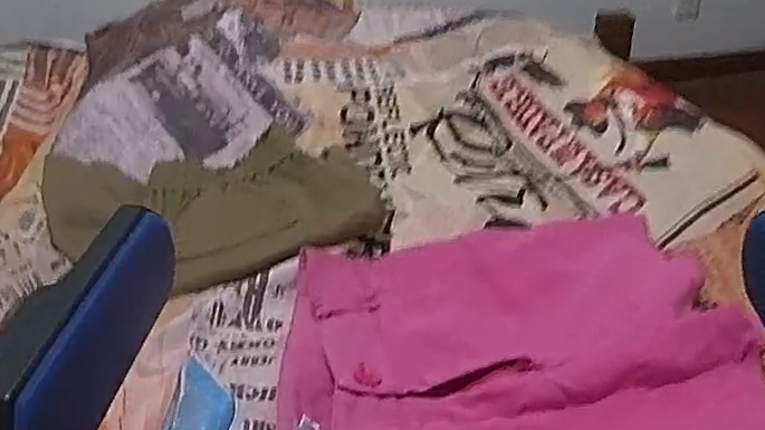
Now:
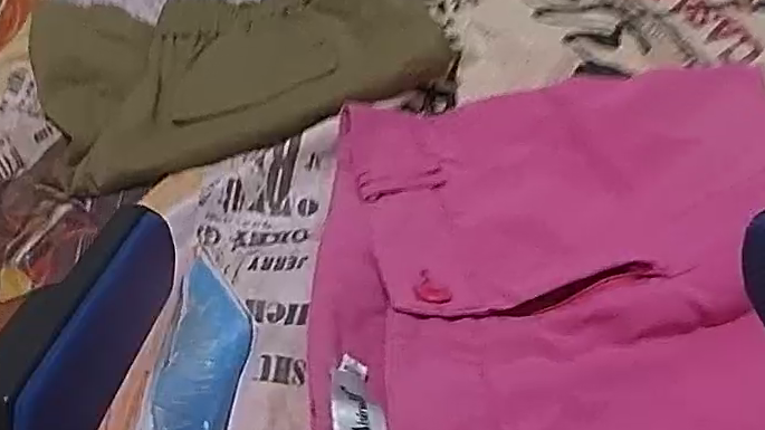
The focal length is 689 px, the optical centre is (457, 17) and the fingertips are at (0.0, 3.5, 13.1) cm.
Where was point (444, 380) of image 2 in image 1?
out of view
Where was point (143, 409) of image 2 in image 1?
out of view
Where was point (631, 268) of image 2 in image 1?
[517, 363]
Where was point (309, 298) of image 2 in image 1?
[277, 383]
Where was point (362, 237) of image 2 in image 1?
[315, 342]
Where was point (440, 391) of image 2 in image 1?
out of view
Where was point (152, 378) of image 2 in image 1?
out of view
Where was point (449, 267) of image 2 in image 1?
[380, 362]
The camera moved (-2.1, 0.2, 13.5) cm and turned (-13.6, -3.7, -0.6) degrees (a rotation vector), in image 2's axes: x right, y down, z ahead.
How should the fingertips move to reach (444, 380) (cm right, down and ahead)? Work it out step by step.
In image 1: out of view, so can't triangulate
Estimated depth ~ 25.3 cm
Right of the camera ~ -0.6 cm
Down from the camera ~ 14.8 cm
Offset = (right, down, depth) - fingertips = (-0.6, 14.8, 25.3) - (0.0, 3.5, 13.1) = (-0.6, 11.3, 12.2) cm
Between the fingers? no
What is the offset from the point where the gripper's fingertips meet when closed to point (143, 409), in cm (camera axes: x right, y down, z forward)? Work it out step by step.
In image 1: out of view, so can't triangulate
Estimated depth ~ 24.5 cm
Right of the camera ~ -13.9 cm
Down from the camera ~ 17.4 cm
Offset = (right, down, depth) - fingertips = (-13.9, 17.4, 24.5) - (0.0, 3.5, 13.1) = (-13.9, 13.9, 11.4) cm
Between the fingers? no
